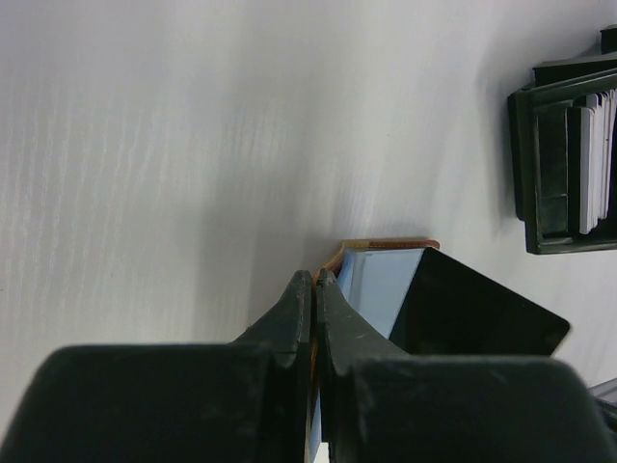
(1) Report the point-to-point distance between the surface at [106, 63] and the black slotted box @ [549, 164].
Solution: ~249 mm
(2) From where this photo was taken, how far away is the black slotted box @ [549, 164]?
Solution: ~238 mm
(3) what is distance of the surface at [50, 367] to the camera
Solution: ~33 mm
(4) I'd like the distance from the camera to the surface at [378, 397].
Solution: ~31 mm
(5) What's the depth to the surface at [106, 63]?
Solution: ~135 mm
